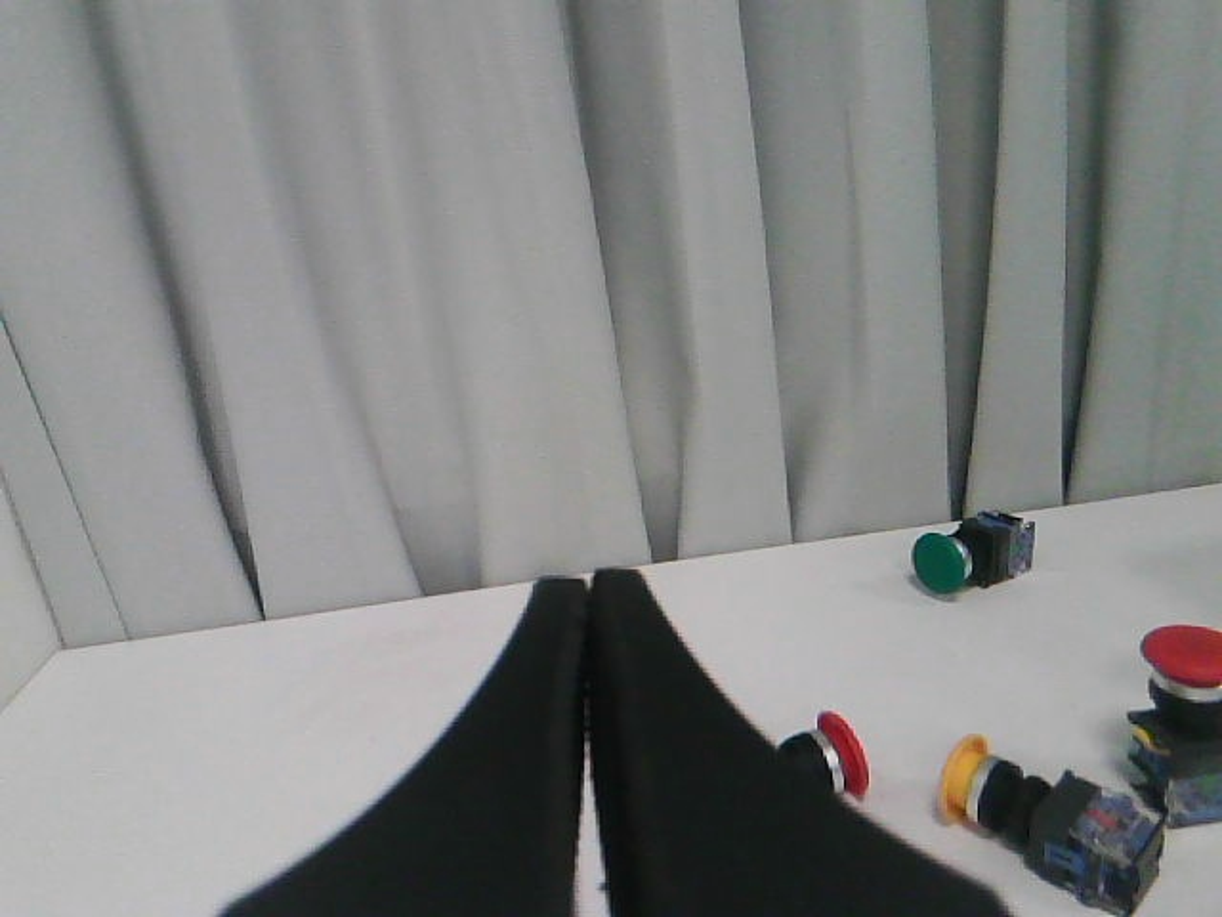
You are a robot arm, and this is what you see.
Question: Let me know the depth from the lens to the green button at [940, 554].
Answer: 56 centimeters

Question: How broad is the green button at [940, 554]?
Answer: 3 centimeters

